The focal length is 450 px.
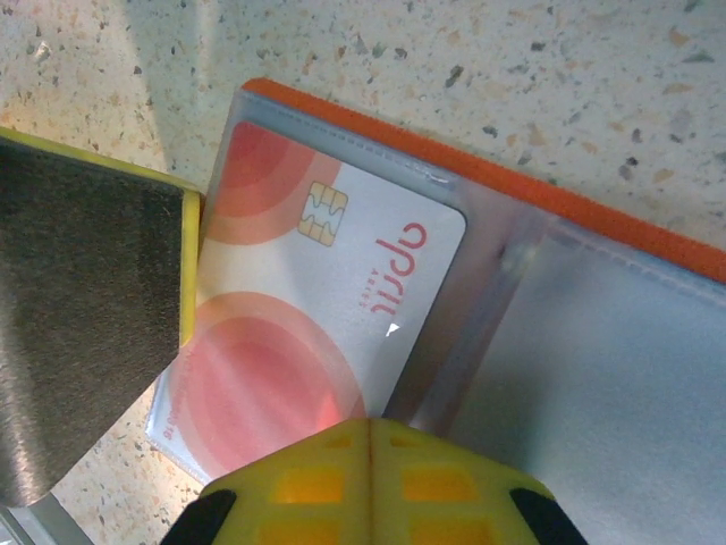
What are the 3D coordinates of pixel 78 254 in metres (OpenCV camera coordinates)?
(-0.041, -0.003, 0.063)

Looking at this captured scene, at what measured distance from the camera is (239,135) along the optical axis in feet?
0.324

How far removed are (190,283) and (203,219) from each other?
0.076 ft

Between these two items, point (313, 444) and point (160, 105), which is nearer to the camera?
point (313, 444)

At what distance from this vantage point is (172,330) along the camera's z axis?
0.089 m

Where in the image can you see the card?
[284,341]

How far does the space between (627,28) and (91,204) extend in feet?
0.289

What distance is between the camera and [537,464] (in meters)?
0.079

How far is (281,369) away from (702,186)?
0.086m

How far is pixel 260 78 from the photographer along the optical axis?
0.102 m

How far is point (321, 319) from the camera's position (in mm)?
94

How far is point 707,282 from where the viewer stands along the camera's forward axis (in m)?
0.067

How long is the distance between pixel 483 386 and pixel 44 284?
72 millimetres

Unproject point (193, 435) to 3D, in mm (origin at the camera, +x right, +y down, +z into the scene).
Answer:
(-44, 41, 113)

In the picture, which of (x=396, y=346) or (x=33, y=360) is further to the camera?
(x=396, y=346)

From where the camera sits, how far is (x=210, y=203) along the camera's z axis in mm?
105

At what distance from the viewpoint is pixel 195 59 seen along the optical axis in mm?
110

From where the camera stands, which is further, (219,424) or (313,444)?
(219,424)
